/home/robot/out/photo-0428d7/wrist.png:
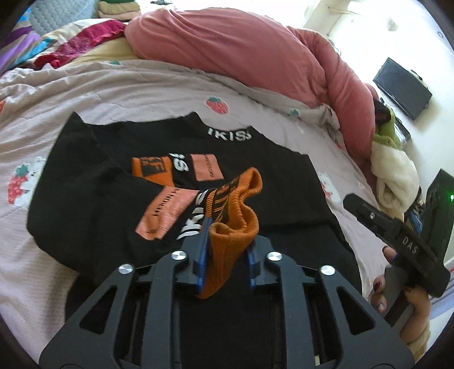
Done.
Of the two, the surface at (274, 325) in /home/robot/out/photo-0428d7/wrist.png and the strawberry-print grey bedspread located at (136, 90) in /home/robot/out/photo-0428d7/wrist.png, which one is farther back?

the strawberry-print grey bedspread located at (136, 90) in /home/robot/out/photo-0428d7/wrist.png

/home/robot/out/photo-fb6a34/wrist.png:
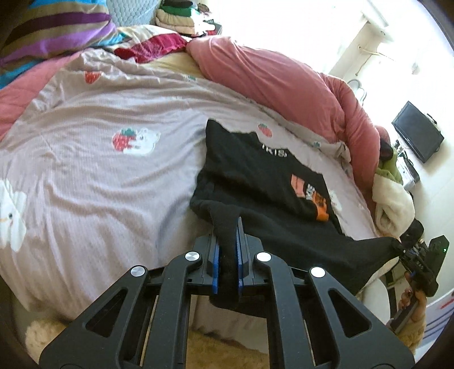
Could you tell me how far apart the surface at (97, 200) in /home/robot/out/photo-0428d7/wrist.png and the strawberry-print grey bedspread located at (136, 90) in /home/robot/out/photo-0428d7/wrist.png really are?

27.2 cm

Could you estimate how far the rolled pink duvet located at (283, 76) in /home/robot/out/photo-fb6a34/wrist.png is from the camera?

55.7 cm

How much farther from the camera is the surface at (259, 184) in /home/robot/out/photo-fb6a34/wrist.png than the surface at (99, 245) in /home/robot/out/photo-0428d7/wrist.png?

20.9 cm

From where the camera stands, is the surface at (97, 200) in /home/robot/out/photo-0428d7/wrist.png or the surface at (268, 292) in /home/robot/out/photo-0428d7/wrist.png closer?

the surface at (268, 292) in /home/robot/out/photo-0428d7/wrist.png

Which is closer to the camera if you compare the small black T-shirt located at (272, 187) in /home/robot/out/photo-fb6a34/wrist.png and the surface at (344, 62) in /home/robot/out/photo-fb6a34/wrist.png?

the small black T-shirt located at (272, 187) in /home/robot/out/photo-fb6a34/wrist.png

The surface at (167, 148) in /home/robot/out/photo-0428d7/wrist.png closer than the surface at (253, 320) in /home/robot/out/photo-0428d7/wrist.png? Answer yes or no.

no

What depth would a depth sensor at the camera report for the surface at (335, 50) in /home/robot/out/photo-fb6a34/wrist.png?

195.4 cm

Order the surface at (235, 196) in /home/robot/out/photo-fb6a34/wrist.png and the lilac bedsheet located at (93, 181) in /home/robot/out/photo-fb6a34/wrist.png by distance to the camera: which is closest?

the lilac bedsheet located at (93, 181) in /home/robot/out/photo-fb6a34/wrist.png

